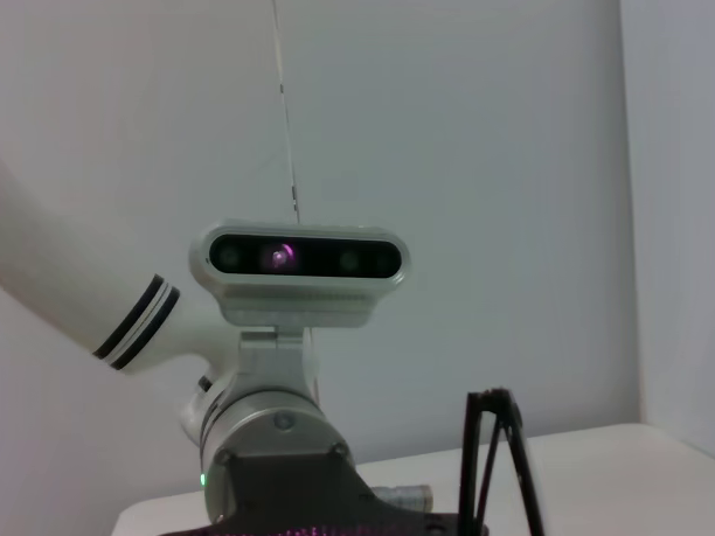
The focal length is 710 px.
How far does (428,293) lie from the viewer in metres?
0.806

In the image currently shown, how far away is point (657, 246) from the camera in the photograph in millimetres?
784

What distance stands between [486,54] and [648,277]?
0.314m

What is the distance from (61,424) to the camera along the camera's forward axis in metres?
0.750

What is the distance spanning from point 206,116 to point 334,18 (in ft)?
0.544

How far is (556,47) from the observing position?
0.785m

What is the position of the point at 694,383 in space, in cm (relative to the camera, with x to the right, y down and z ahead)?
(35.2, 12.1, 74.2)

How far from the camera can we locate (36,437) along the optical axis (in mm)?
748

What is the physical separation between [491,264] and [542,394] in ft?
0.582

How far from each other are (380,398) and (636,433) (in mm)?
304

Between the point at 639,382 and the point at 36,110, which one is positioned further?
the point at 639,382

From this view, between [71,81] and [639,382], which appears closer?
[71,81]

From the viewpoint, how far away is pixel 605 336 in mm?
861

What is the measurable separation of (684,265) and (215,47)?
1.727ft

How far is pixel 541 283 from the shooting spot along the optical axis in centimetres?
83.3

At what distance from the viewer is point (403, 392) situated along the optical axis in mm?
820

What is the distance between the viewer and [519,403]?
852 mm

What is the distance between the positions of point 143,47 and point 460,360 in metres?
0.480

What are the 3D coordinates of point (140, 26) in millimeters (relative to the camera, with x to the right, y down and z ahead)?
(-211, -236, 701)

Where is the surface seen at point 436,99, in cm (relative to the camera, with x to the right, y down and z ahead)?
(8.5, -18.2, 76.7)
